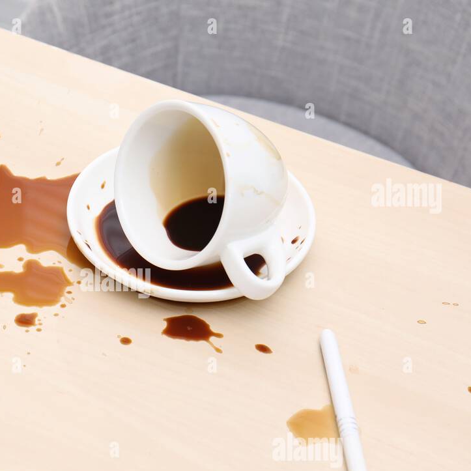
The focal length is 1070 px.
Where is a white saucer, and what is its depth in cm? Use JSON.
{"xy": [101, 197], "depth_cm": 68.2}
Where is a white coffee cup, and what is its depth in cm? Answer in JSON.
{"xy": [199, 171], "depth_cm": 64.7}
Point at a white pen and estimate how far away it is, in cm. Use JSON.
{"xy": [346, 419], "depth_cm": 57.9}
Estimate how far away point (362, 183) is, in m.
0.718
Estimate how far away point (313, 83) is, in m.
0.944
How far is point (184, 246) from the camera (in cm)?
64.0
